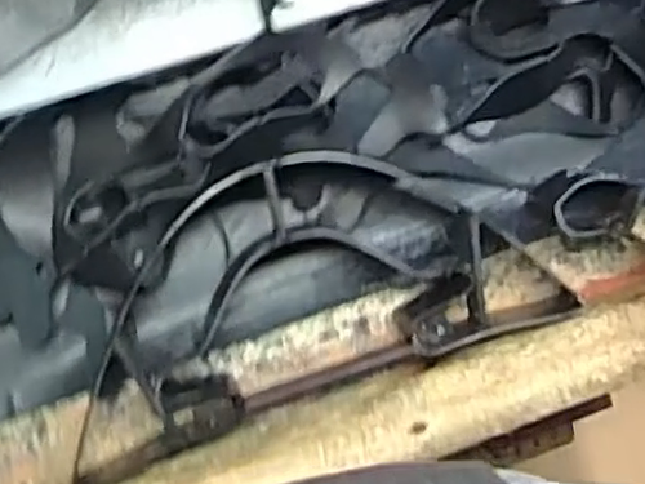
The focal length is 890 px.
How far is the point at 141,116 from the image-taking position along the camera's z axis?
0.452 metres

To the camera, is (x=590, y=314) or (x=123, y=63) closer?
(x=123, y=63)

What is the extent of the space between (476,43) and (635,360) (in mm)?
183

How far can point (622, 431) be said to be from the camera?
4.767 feet

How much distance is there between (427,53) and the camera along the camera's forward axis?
467mm

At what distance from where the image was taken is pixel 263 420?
461mm

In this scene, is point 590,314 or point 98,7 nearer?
point 98,7

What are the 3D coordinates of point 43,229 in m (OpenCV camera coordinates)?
(-0.139, -0.006, 0.436)

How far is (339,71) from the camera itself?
44.9 cm

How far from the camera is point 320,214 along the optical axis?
1.543ft

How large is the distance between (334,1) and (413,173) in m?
0.096

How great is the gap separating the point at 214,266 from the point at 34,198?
3.83 inches

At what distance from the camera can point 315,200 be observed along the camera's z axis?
474 millimetres

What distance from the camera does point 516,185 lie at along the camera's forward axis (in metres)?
0.486

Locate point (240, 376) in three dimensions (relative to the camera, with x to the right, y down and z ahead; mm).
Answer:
(-43, 70, 464)

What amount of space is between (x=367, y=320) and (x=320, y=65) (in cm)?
13.6

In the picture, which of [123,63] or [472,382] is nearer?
[123,63]

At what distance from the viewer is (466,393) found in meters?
0.456

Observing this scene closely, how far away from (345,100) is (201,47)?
0.078 m

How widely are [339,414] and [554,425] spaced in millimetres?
1133

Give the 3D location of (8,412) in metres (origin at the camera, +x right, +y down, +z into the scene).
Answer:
(-0.157, 0.085, 0.437)
